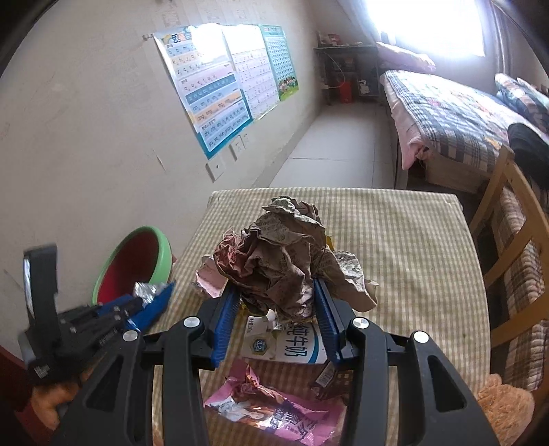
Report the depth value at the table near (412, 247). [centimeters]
Its depth is about 27.7 cm.

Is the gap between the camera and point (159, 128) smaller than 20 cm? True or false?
False.

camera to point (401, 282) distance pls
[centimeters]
24.7 cm from the camera.

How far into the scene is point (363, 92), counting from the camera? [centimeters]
About 187.2 cm from the camera.

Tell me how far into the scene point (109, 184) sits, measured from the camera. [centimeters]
About 44.8 cm from the camera.

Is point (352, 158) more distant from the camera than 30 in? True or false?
True.

